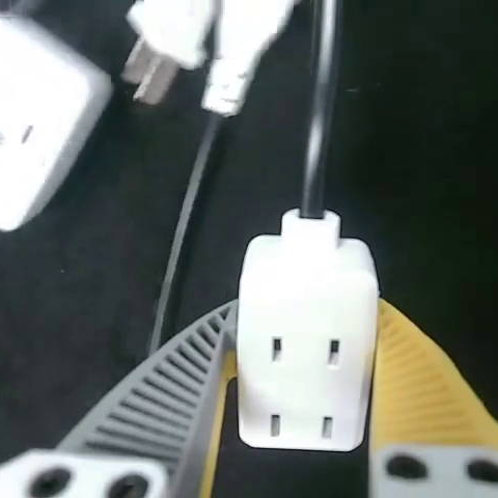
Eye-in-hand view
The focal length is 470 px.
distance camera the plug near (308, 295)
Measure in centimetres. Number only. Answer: 10.5
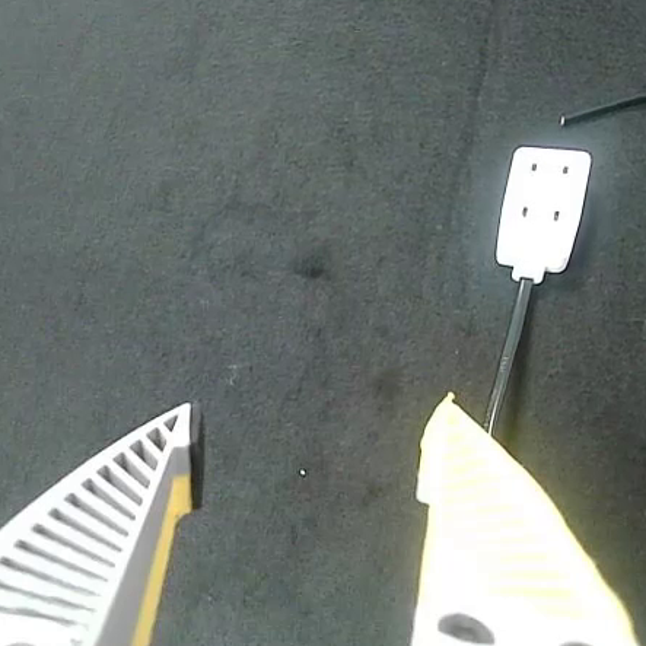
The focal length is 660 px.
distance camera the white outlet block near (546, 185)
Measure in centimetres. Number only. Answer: 27.2
